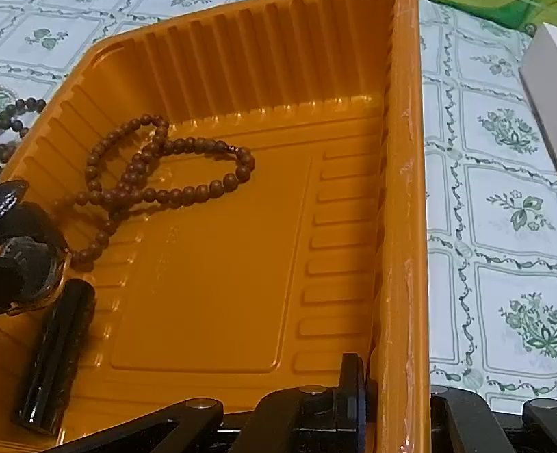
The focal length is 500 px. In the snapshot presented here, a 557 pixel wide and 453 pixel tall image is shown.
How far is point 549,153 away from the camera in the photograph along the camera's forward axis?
0.357 metres

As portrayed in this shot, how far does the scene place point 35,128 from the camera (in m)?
0.255

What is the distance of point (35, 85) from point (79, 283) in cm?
18.8

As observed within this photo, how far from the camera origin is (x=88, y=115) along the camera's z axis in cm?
28.0

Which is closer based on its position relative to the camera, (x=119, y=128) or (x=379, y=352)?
(x=379, y=352)

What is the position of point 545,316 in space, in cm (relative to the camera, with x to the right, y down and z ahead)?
(15.7, 5.4, 27.1)

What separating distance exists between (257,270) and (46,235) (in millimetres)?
94

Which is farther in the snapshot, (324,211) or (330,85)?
(330,85)

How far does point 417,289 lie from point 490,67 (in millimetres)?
372

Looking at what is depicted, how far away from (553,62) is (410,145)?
1.035 feet

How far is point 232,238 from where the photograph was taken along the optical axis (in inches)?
9.44

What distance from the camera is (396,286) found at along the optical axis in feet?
0.379

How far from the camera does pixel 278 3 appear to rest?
259mm

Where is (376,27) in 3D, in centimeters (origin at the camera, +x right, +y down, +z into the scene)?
(4.8, -10.4, 25.0)

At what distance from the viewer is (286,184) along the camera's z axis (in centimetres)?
25.2

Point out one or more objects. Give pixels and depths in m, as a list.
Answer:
- black tube (56, 353): 0.209 m

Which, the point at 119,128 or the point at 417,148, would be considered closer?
the point at 417,148

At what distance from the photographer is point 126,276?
244mm
